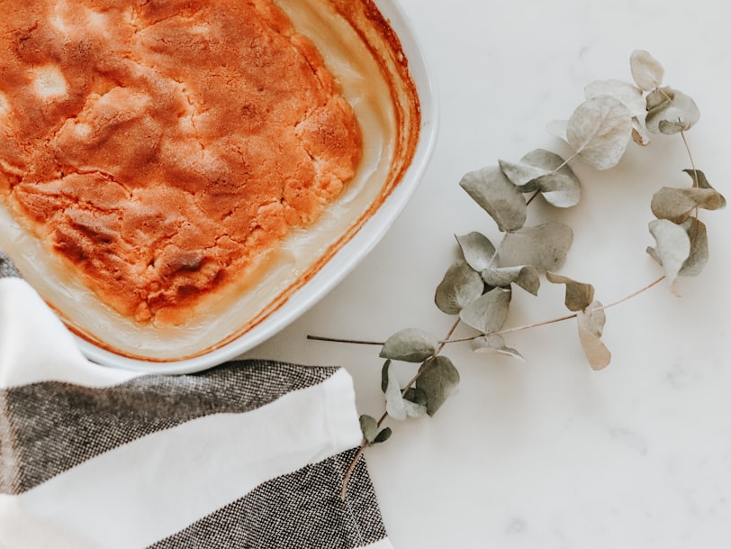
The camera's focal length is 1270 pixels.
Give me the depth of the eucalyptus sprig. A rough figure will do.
About 63 centimetres
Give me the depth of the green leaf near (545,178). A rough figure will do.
About 63 centimetres
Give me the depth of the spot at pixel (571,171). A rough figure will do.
About 64 centimetres
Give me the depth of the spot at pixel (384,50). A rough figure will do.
About 61 centimetres
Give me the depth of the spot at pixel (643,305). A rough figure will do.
About 64 centimetres
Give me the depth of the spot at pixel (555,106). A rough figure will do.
About 65 centimetres
